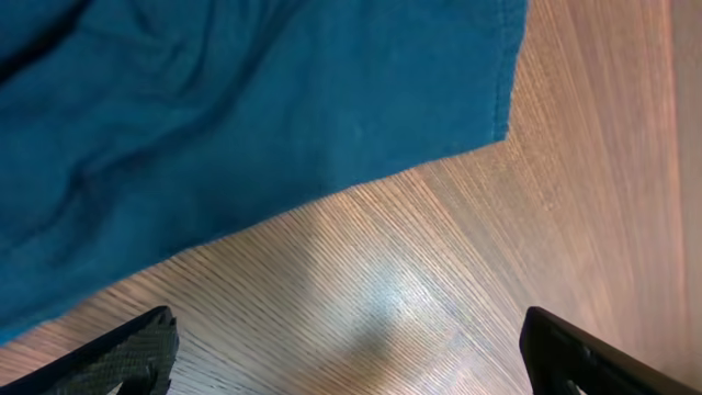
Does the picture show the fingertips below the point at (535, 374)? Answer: no
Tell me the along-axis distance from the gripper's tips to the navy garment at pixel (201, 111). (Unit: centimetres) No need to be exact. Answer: 4
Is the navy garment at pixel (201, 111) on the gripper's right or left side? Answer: left
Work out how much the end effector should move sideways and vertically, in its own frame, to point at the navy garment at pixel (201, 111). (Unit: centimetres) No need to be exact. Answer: left 4, then up 5
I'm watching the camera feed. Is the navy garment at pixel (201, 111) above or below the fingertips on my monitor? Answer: above
